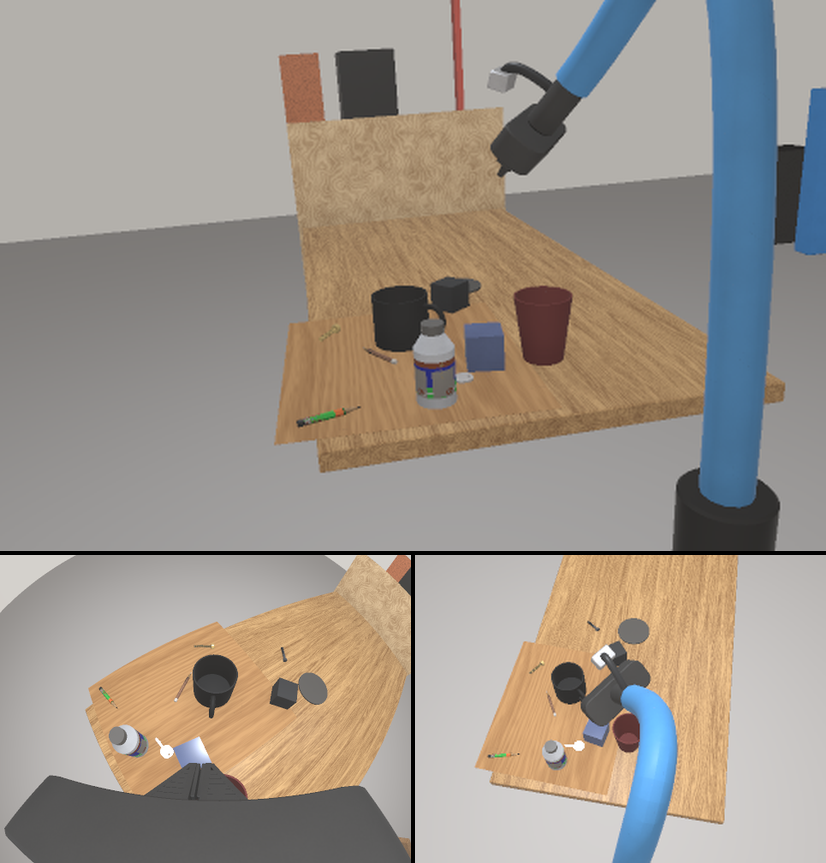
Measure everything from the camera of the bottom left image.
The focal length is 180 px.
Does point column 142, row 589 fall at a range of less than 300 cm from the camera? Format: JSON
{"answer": true}
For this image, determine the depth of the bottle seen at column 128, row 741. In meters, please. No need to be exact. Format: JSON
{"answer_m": 0.29}
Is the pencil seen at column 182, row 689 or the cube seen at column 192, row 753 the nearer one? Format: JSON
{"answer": "cube"}
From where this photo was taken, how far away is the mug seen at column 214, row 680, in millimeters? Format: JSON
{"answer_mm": 436}
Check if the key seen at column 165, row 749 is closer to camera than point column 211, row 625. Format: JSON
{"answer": true}
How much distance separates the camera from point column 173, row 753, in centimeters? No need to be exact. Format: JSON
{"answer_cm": 38}
